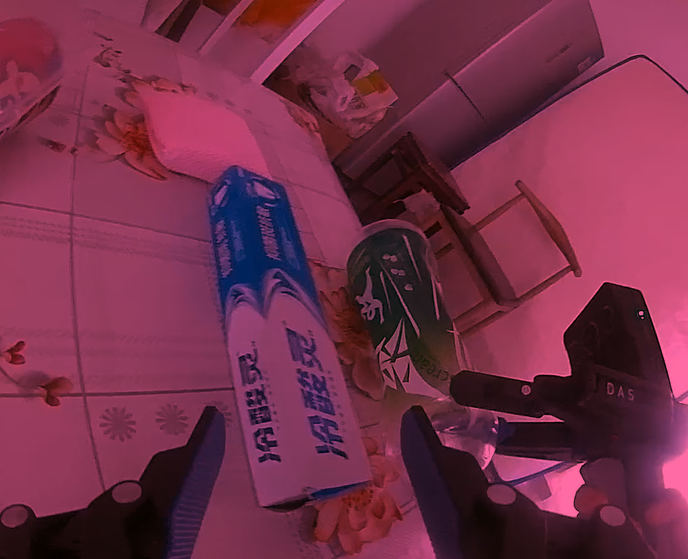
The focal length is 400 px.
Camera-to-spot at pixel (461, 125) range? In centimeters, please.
The depth is 186.1 cm.

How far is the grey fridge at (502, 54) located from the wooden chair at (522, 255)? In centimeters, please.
approx 94.4 cm

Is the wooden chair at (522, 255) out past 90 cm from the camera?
yes

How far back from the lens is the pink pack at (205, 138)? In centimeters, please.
I'd say 24.5 cm.

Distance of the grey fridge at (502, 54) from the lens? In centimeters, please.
The depth is 154.4 cm.

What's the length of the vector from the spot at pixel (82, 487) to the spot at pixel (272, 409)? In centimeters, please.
8.4 cm or so.

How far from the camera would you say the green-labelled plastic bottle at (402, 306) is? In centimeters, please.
Roughly 23.5 cm.

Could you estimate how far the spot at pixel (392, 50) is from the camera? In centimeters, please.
Depth: 187.4 cm.

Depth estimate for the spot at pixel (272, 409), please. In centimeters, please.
15.7 cm or so.

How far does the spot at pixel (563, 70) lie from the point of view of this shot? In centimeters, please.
It's roughly 167.0 cm from the lens.

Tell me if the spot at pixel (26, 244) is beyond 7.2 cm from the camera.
yes

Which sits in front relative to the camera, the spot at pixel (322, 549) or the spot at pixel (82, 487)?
The spot at pixel (82, 487), I think.

